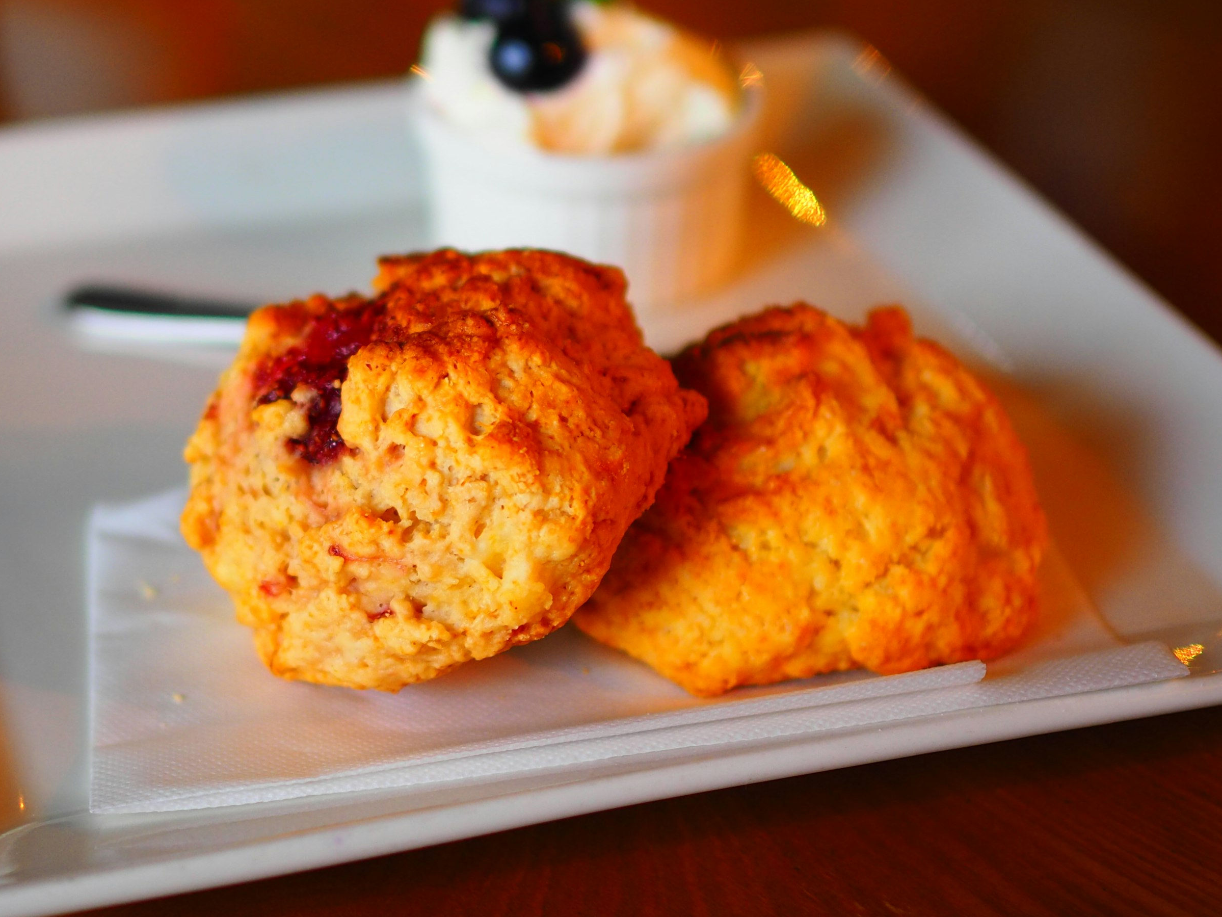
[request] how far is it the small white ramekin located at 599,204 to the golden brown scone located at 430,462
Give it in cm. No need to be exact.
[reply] Approximately 13cm.
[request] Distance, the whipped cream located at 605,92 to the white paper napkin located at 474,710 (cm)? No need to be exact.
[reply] Looks like 15cm.
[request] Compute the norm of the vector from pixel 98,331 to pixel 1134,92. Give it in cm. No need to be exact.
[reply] About 25cm apart.
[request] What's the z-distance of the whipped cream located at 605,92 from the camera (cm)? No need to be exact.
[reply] Looks like 50cm.
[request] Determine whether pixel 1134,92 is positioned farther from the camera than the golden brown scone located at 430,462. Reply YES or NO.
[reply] YES.
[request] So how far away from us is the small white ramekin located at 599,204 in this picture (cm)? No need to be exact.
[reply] Depth: 50cm.
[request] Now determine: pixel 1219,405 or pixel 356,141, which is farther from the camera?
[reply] Pixel 356,141 is the farther one.
